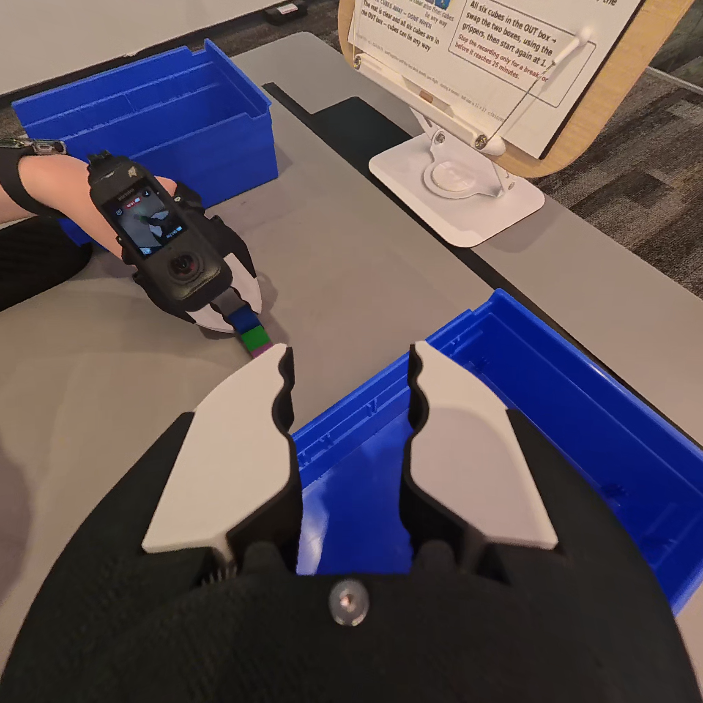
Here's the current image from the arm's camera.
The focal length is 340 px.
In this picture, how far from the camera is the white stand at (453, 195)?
approx. 0.482 m

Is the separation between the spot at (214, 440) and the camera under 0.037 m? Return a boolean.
false

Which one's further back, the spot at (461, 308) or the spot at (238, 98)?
the spot at (238, 98)

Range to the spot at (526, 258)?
approx. 0.435 m

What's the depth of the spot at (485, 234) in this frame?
approx. 0.452 m

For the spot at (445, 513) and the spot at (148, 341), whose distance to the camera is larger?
the spot at (148, 341)

